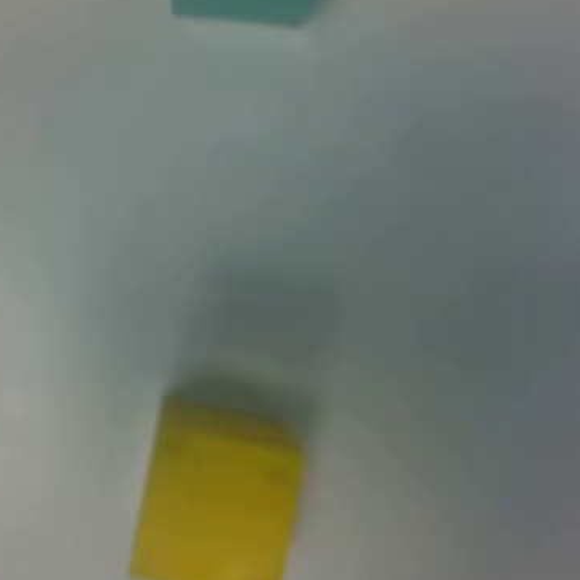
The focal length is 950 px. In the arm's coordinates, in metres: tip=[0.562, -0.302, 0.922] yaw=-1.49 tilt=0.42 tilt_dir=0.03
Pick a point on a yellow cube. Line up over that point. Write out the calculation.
Yellow cube: pixel (226, 471)
Spot straight below the gripper: (204, 393)
Error right in the image ≈ 0.004 m
Error up in the image ≈ -0.016 m
Image right, in the arm's axes = (cos(yaw), sin(yaw)) = (cos(-1.49), sin(-1.49)) = (0.081, -0.997)
Image up, in the arm's axes = (-sin(yaw), cos(yaw)) = (0.997, 0.081)
Move = error right × image right + error up × image up = 0.004 × (0.081, -0.997) + (-0.016) × (0.997, 0.081) = (-0.016, -0.005) m
Target = tip + move = (0.562, -0.302) + (-0.016, -0.005) = (0.546, -0.307) m
Length of the move = √((-0.016)² + (-0.005)²) = 0.017 m
Lined up already (within 0.02 m)? 0.017 < 0.02, so yes
